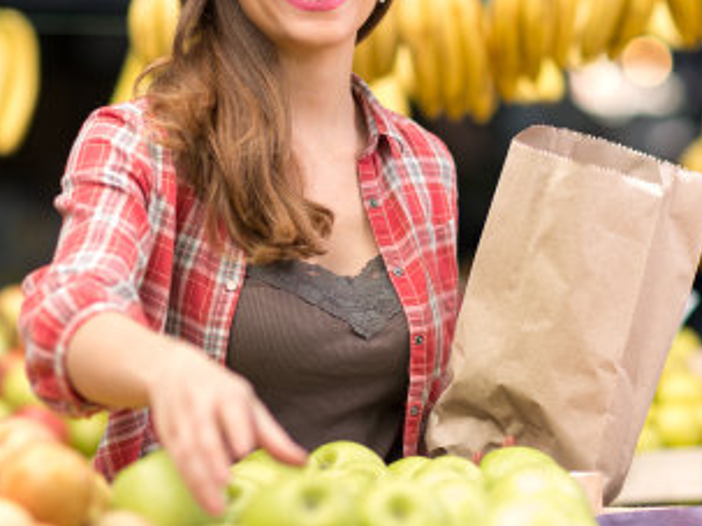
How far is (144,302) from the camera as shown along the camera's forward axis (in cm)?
233

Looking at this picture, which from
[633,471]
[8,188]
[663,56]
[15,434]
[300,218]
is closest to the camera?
[15,434]

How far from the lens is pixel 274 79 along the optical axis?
2453 mm

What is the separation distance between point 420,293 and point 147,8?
1.59 m

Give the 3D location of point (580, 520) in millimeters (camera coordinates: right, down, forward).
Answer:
(265, 297, 1684)

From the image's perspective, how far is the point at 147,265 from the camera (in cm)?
229

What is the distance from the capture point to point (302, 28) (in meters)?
2.41

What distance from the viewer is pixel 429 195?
2.63m

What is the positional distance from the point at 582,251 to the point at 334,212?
43 cm

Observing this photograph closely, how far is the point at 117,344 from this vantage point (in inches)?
67.8

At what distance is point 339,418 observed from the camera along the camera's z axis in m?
2.43

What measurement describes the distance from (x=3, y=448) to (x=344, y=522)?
1.46 ft

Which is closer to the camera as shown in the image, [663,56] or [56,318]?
[56,318]

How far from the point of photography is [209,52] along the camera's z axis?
2.50 m

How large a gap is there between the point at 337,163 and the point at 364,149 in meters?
0.06

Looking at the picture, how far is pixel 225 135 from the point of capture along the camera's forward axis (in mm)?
2338

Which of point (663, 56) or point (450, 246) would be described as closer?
point (450, 246)

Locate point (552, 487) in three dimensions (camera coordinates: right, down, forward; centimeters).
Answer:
(25, 28, 179)

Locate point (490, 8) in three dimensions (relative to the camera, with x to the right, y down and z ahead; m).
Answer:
(0.35, -0.65, 3.75)

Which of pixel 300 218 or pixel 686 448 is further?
pixel 686 448

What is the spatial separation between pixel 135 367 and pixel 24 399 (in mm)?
2210

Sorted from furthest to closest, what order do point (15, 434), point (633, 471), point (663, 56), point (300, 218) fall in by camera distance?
point (663, 56) > point (633, 471) > point (300, 218) > point (15, 434)

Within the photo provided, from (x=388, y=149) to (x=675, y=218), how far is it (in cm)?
56
